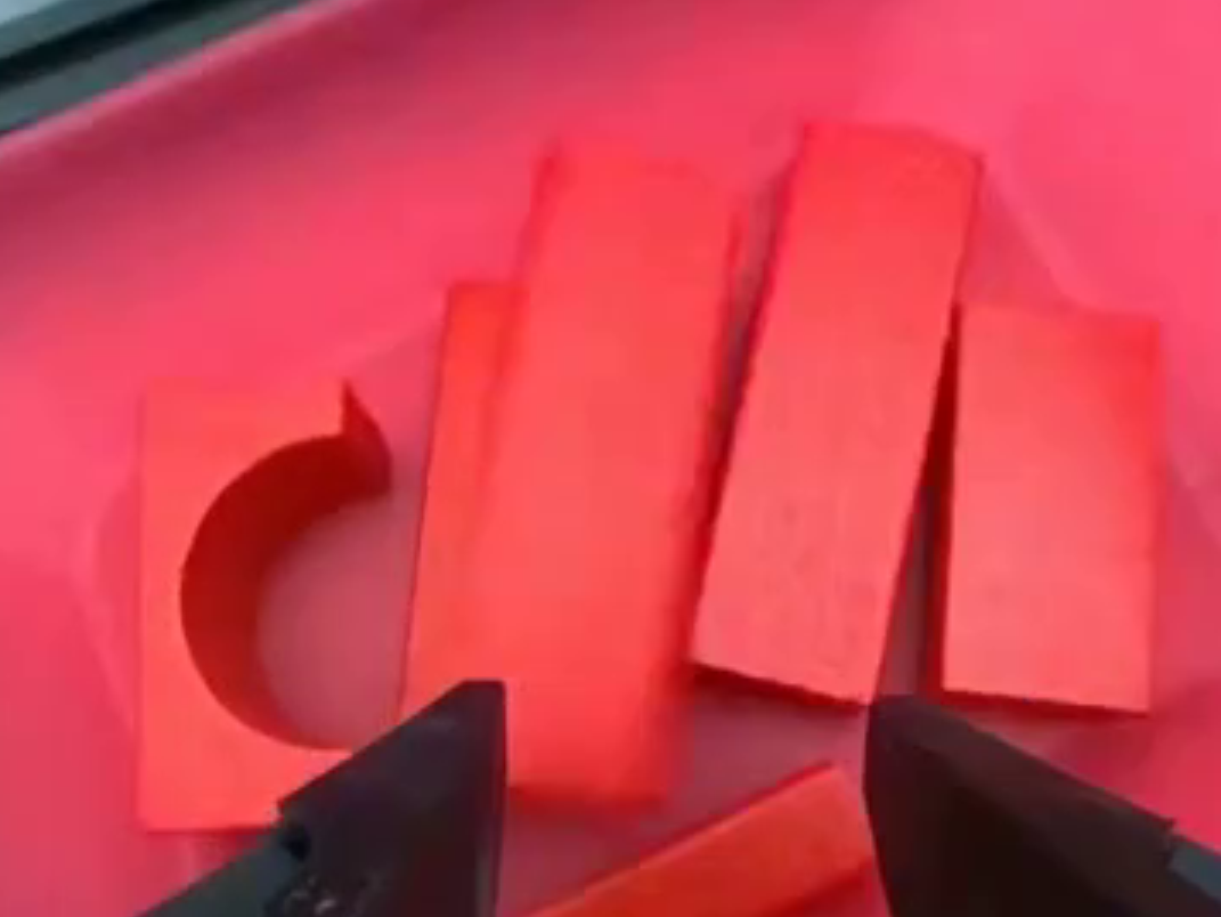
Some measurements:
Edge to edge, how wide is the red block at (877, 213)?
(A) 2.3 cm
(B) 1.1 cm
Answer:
A
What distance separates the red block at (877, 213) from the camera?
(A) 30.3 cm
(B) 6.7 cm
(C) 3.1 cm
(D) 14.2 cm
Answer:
D
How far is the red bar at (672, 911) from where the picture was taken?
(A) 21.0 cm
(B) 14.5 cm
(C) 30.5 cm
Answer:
B
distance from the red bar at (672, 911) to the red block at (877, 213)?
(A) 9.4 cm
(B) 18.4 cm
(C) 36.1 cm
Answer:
A
